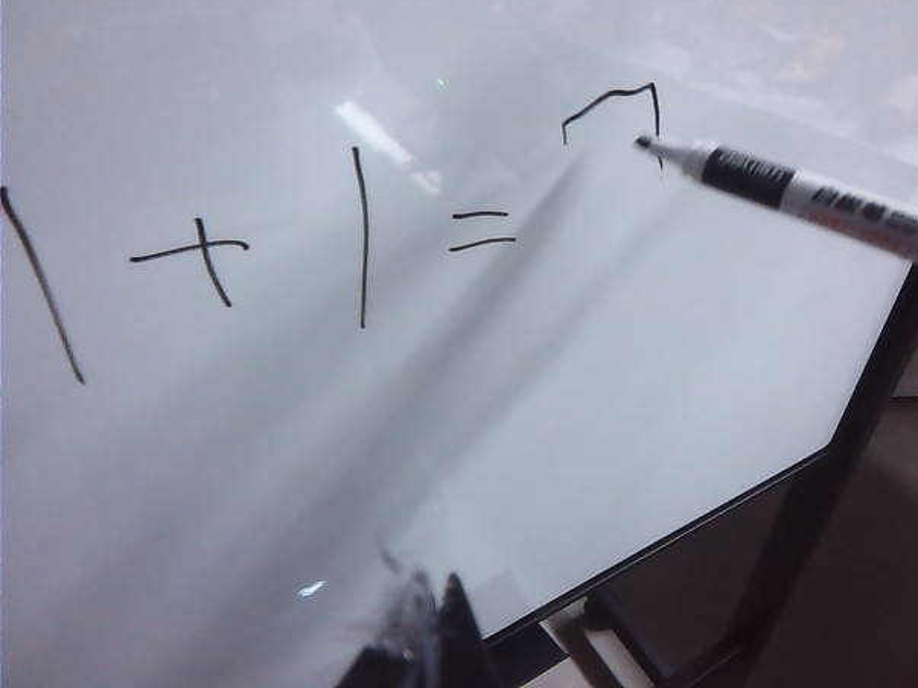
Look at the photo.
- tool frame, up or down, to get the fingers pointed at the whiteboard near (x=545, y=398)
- down
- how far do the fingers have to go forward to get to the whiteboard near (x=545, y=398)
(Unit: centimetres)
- 22.1cm
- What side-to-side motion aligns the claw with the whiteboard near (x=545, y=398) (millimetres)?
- right 30mm
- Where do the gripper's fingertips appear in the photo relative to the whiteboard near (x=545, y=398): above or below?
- below
